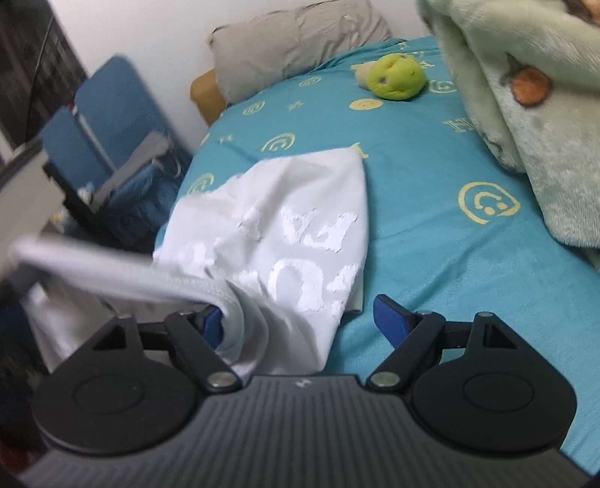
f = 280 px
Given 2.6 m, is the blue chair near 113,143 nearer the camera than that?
Yes
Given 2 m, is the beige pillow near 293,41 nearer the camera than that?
Yes
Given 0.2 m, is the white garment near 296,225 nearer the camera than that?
No
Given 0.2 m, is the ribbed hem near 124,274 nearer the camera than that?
Yes
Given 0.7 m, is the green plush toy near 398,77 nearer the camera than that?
Yes
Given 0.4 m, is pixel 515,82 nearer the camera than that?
Yes
